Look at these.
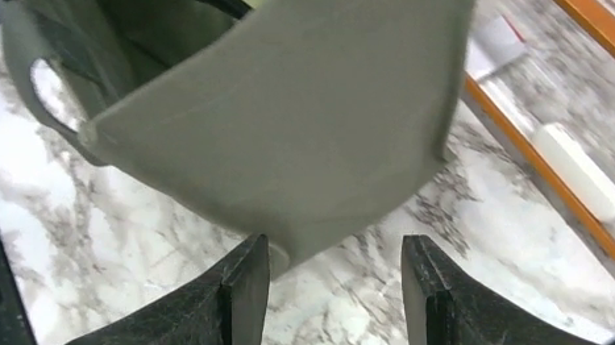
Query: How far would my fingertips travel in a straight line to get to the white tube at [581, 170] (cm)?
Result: about 36.7 centimeters
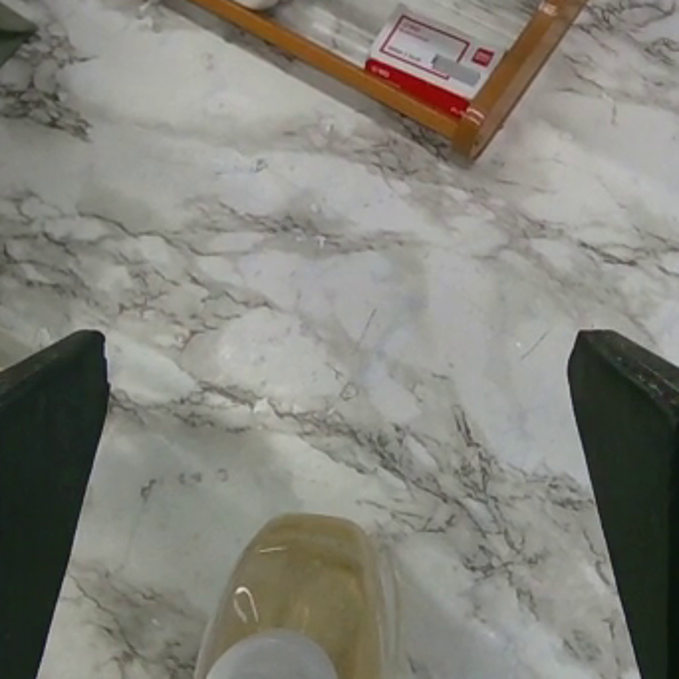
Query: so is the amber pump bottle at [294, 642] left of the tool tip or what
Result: yep
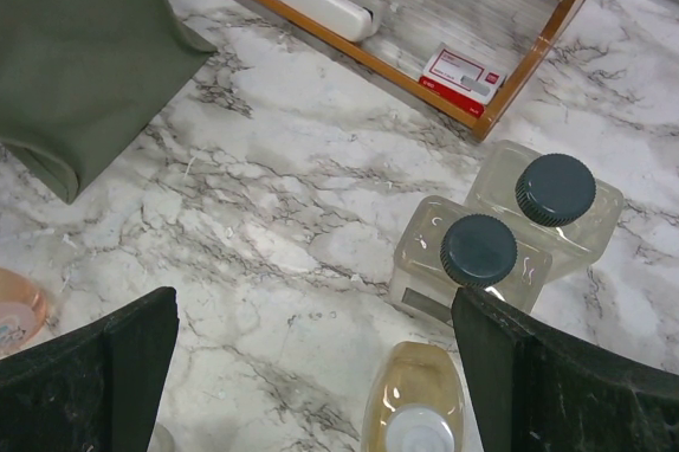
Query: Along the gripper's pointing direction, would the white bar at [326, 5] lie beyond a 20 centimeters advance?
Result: yep
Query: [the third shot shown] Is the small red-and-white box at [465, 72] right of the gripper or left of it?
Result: right
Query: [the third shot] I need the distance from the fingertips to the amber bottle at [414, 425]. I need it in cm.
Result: about 9.1 centimeters
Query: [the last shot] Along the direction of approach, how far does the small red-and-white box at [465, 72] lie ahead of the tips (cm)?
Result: about 30.3 centimeters
